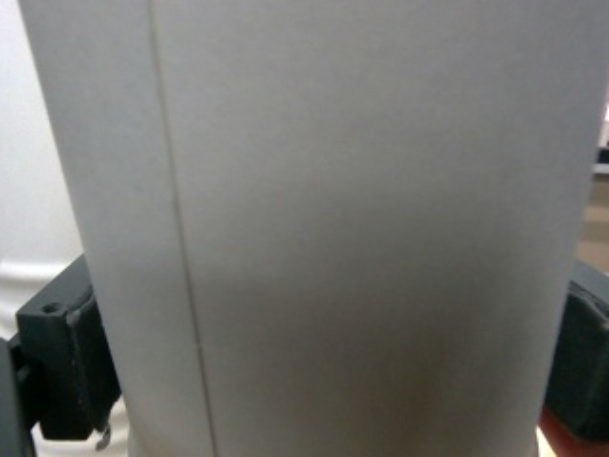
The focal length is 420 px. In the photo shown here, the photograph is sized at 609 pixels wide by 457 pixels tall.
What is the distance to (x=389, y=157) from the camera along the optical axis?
41mm

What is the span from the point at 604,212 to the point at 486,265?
5.622ft

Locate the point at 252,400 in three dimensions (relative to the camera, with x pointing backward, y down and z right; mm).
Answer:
(-54, 23, -7)

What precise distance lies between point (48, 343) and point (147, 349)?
0.020 meters

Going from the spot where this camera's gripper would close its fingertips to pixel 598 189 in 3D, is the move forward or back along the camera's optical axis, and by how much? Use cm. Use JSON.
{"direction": "forward", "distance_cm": 131.4}

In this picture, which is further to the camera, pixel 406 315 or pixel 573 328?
pixel 573 328

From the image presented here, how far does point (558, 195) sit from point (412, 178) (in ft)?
0.055

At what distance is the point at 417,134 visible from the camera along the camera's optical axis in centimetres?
4.1

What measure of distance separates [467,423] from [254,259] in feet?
0.124

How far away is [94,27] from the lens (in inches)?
1.54

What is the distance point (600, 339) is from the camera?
0.216 ft

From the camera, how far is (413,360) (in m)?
0.051

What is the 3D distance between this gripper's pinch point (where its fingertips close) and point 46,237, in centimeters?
8.9

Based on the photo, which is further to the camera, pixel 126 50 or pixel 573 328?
pixel 573 328

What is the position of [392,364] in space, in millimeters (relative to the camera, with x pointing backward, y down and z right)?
(-51, 17, 11)

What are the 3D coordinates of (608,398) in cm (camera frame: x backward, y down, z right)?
(-6.9, 2.7, 4.9)

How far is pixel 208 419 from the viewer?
0.185 feet

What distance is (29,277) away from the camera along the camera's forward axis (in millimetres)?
126

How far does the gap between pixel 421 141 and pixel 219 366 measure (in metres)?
0.036

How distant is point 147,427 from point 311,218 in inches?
1.74

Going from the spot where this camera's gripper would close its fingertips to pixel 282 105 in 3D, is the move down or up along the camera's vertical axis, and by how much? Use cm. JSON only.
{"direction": "up", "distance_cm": 1.8}

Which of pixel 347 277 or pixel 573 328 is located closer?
pixel 347 277

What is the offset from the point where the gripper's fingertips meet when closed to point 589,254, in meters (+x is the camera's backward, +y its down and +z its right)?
(-1.388, 0.084, 0.995)

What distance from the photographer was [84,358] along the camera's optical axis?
0.065m

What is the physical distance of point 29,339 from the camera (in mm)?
61
